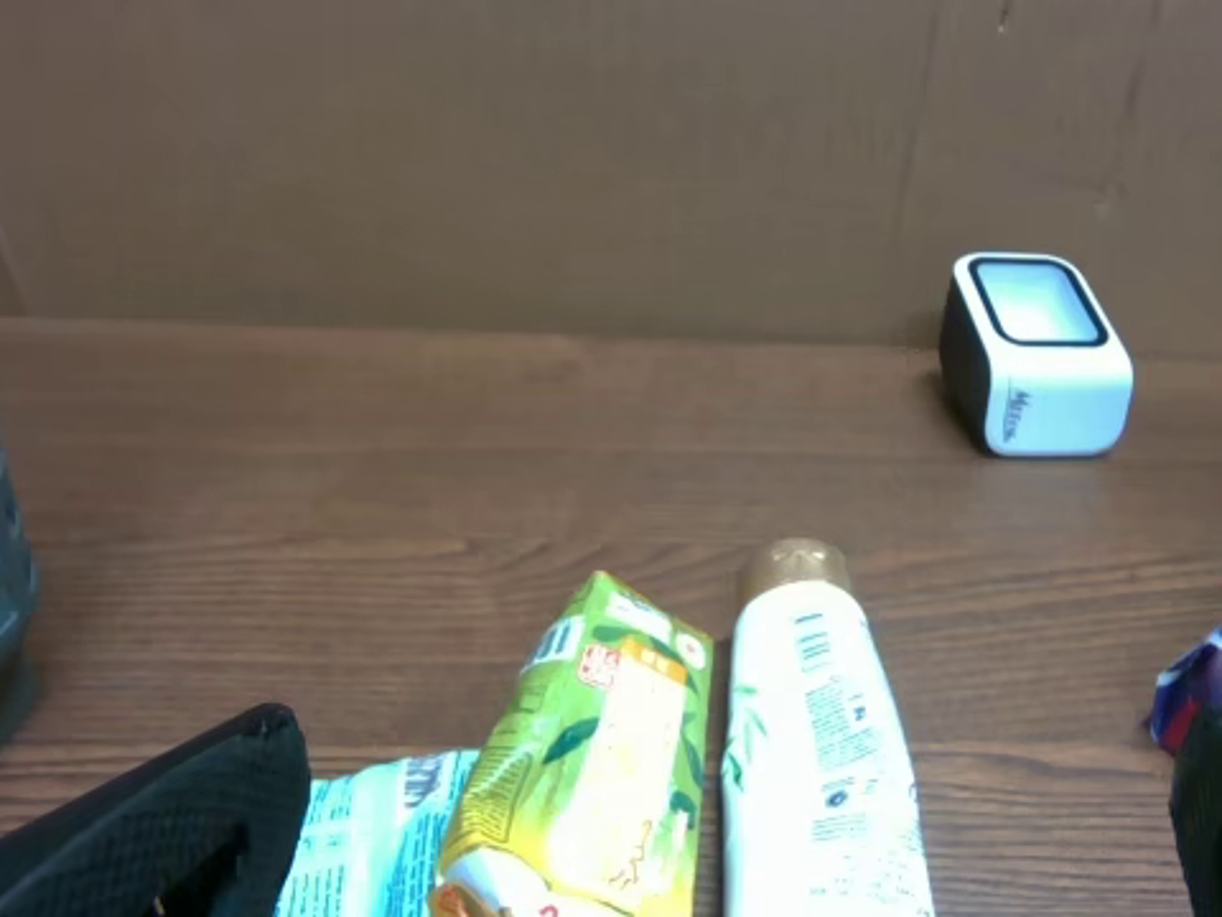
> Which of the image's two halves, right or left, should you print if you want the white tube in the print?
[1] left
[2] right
2
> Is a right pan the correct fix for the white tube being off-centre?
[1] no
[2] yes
2
